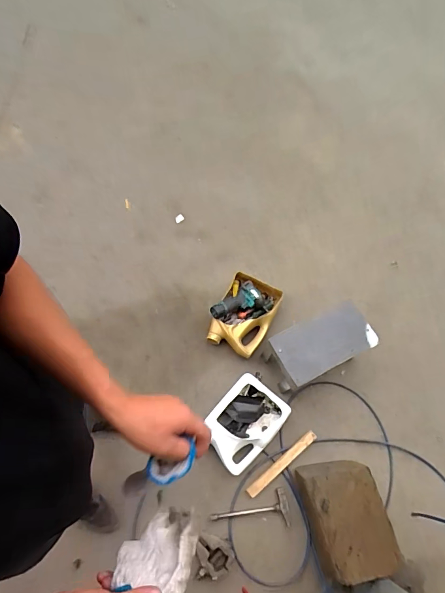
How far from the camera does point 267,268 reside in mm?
1608

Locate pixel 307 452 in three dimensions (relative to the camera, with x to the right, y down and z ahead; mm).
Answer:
(300, 559, 1308)

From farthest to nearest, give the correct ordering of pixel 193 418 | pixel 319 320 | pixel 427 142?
pixel 427 142, pixel 319 320, pixel 193 418

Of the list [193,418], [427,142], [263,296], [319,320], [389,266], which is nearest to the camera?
[193,418]

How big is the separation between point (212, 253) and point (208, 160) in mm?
502

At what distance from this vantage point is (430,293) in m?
1.513

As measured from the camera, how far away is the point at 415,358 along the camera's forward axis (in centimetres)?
147.1

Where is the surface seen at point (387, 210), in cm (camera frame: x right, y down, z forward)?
(86.2, -44.5, 207.3)

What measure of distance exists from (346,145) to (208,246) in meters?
0.702

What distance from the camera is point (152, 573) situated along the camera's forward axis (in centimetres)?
38.6

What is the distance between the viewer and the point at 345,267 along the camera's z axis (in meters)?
1.590

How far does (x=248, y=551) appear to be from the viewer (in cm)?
117.0

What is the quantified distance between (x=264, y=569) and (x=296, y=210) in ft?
4.590

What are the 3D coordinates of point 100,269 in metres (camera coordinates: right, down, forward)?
(-0.498, -0.108, 1.481)

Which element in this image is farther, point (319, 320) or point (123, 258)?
point (123, 258)

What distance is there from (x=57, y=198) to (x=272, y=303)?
98.3cm

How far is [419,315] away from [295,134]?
911 millimetres

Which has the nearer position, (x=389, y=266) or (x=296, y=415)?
(x=296, y=415)

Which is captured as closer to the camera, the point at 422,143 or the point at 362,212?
the point at 362,212

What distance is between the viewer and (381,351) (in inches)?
58.51

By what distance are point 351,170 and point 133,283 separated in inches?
40.65

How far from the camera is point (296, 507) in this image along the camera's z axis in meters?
1.214

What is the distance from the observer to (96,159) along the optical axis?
1.705 meters
